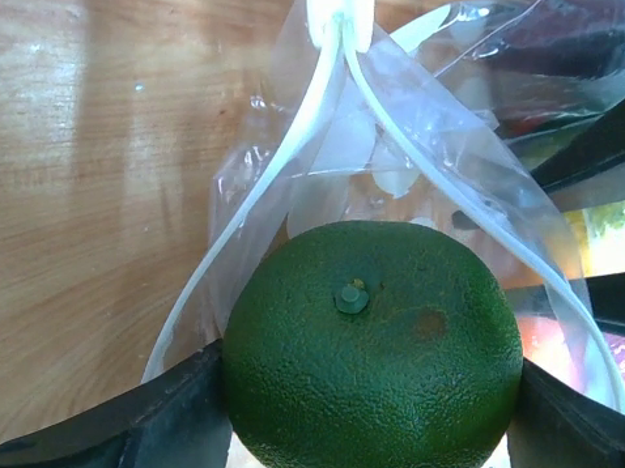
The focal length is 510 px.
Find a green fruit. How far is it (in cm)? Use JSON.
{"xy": [371, 347], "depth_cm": 10.4}
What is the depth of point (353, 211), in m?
0.15
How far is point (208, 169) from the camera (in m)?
0.13
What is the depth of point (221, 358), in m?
0.13
